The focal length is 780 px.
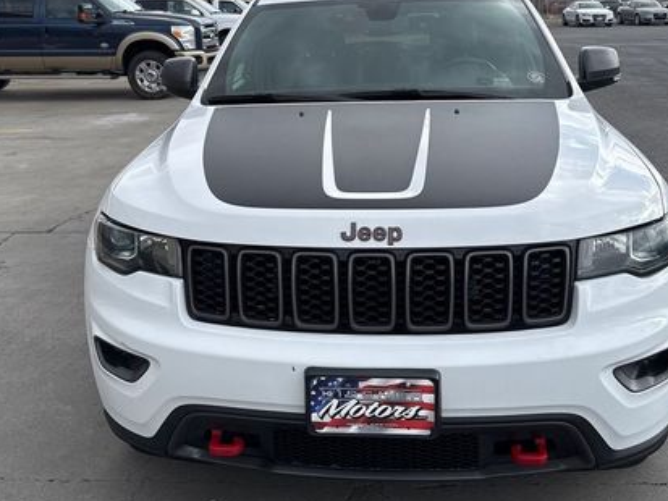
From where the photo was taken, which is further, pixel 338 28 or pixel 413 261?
pixel 338 28

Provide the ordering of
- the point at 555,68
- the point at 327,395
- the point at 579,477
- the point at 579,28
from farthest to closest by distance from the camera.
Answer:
the point at 579,28 > the point at 555,68 > the point at 579,477 > the point at 327,395

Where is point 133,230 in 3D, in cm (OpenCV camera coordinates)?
(-65, -7, 250)

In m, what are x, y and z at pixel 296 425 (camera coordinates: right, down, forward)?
(-0.11, 0.50, 2.26)

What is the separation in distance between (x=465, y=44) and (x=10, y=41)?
37.3 feet

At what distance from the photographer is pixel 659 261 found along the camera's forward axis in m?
2.42

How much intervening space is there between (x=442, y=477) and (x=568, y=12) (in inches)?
1894

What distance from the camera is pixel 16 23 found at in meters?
12.9

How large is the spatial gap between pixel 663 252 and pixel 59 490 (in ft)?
7.39

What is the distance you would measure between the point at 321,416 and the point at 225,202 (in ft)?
2.31

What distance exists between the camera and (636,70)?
56.0 ft

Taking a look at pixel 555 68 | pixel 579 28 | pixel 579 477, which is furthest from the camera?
pixel 579 28

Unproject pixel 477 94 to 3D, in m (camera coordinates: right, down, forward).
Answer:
(0.62, -0.68, 3.33)

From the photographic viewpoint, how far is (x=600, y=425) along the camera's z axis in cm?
227

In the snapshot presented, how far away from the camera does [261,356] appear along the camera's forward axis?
2.24 metres

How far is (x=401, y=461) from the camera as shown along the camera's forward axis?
2311mm

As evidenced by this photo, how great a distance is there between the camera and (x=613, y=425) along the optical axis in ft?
7.50

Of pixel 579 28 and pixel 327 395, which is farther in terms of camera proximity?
pixel 579 28

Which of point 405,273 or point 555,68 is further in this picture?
point 555,68

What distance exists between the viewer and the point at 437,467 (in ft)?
7.54

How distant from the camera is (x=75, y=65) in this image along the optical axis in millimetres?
13114

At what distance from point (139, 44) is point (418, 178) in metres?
11.6

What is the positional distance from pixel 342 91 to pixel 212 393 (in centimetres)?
166
